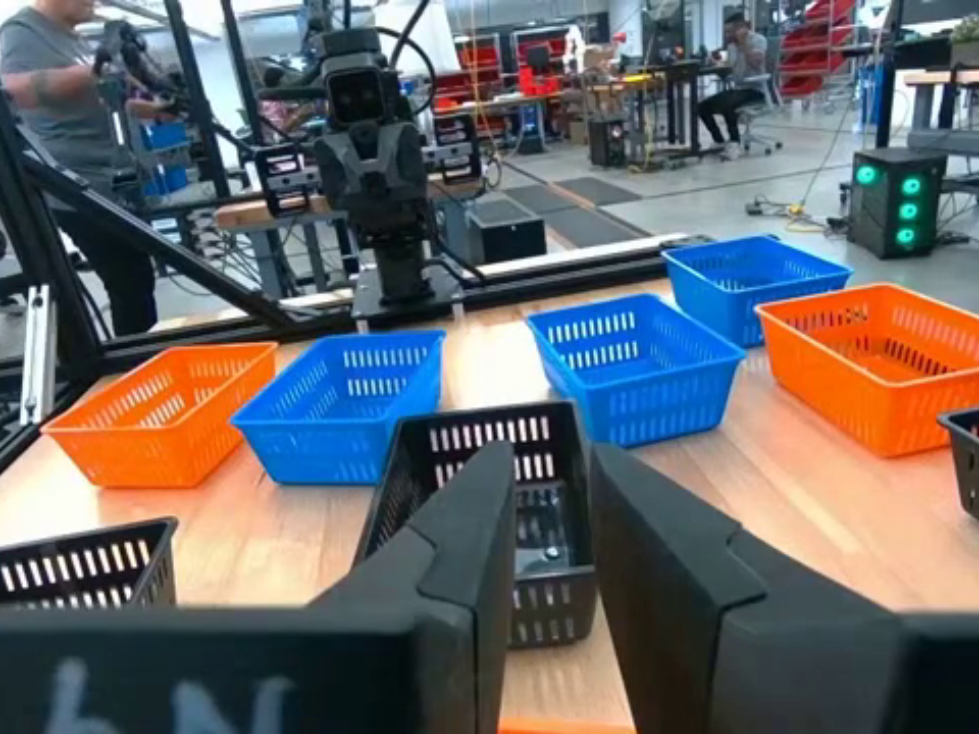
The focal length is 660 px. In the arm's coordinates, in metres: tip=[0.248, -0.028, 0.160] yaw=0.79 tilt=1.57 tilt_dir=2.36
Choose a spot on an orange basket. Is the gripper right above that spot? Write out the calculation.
Orange basket: at (149, 437)
Going straight down, the gripper lands: below the picture
Gap right in the picture ≈ -0.264 m
Gap up in the picture ≈ 0.305 m
Picture right, in the arm's axes = (cos(yaw), sin(yaw)) = (cos(0.79), sin(0.79)) = (0.704, 0.710)
Picture up, in the arm's axes = (-sin(yaw), cos(yaw)) = (-0.710, 0.704)
Move = gap right · picture right + gap up · picture up = -0.264 · (0.704, 0.710) + 0.305 · (-0.710, 0.704) = (-0.402, 0.027) m
Target = tip + move = (0.248, -0.028) + (-0.402, 0.027) = (-0.154, -0.001) m
Distance to move = √((-0.402)² + 0.027²) = 0.403 m
Lined up (within 0.02 m)? 0.403 ≥ 0.02, so no
